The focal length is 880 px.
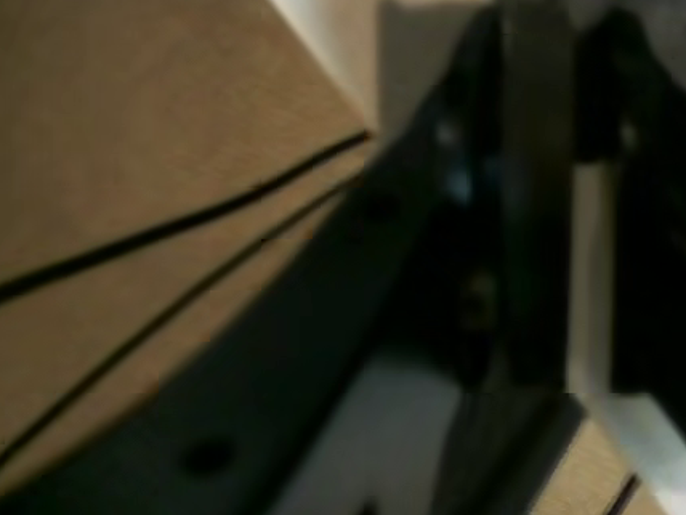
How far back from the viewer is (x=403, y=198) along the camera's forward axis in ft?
0.286

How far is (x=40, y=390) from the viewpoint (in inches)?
54.39

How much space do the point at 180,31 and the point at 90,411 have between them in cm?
54.7

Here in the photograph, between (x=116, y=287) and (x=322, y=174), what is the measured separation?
352 mm

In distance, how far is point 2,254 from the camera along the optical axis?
1.358 m

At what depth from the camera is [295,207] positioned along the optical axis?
3.615 ft

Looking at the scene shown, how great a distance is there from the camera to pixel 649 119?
3.51 inches

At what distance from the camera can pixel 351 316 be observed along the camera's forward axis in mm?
74

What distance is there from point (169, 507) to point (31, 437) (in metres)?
1.427

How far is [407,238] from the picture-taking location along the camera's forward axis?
8.1 cm

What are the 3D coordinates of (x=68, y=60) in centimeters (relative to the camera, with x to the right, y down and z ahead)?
(-33.3, -25.3, 120.4)

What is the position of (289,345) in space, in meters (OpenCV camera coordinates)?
(-0.004, 0.007, 0.073)

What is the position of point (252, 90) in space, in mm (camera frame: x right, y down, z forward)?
(-102, -200, 1090)

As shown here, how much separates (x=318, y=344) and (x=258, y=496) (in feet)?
0.048

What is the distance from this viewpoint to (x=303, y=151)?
1080 millimetres

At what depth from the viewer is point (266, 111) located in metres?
1.088
